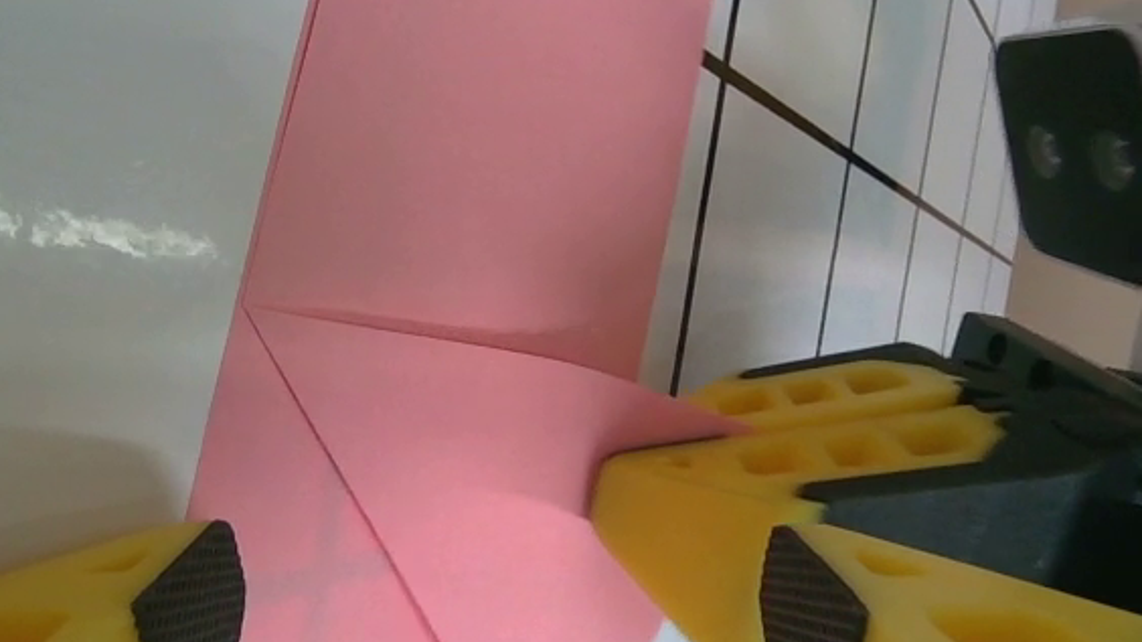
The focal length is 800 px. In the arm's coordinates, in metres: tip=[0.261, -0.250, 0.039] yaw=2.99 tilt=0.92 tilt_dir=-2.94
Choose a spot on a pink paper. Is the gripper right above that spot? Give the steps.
Pink paper: at (474, 181)
Spot straight below the gripper: (333, 486)
Offset right in the picture ≈ 0.029 m
Offset up in the picture ≈ 0.042 m
Picture right, in the arm's axes = (cos(yaw), sin(yaw)) = (cos(2.99), sin(2.99)) = (-0.989, 0.151)
Picture up, in the arm's axes = (-sin(yaw), cos(yaw)) = (-0.151, -0.989)
Move = offset right × picture right + offset up × picture up = 0.029 × (-0.989, 0.151) + 0.042 × (-0.151, -0.989) = (-0.035, -0.037) m
New position = tip + move = (0.261, -0.250) + (-0.035, -0.037) = (0.226, -0.287) m
Length of the move = √((-0.035)² + (-0.037)²) = 0.051 m
Lined up (within 0.02 m)? 0.051 ≥ 0.02, so no
